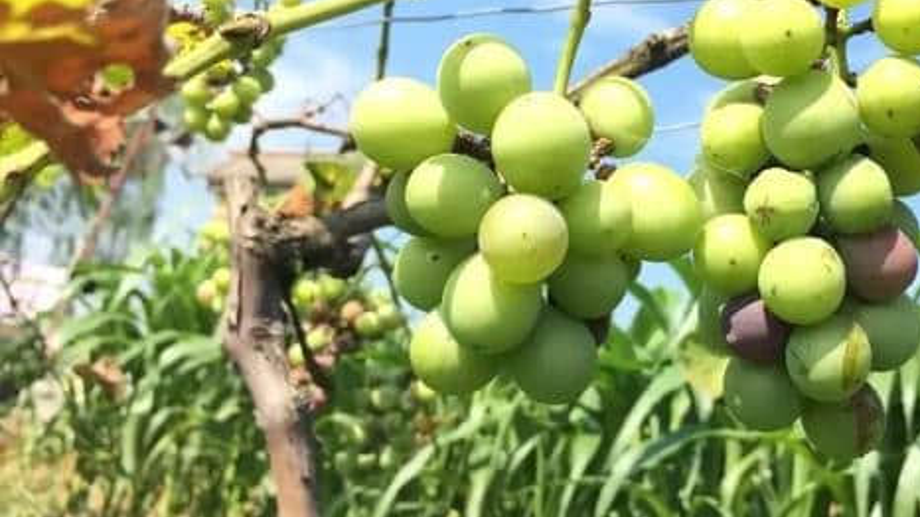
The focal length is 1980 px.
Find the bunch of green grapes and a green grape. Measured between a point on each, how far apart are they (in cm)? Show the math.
Bunch of green grapes: at (820, 192), depth ≈ 46.0 cm
Green grape: at (541, 145), depth ≈ 43.1 cm
Difference across the image ≈ 6.4 cm
Depth difference = 46.0 − 43.1 = 2.9 cm
Total distance = √(difference across the image² + depth difference²) = √(6.4² + 2.9²) = 7.0 cm
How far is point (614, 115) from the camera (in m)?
0.461
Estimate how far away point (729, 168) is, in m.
0.467
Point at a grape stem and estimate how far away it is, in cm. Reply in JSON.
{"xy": [577, 24], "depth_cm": 45.4}
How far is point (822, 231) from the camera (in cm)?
46.6
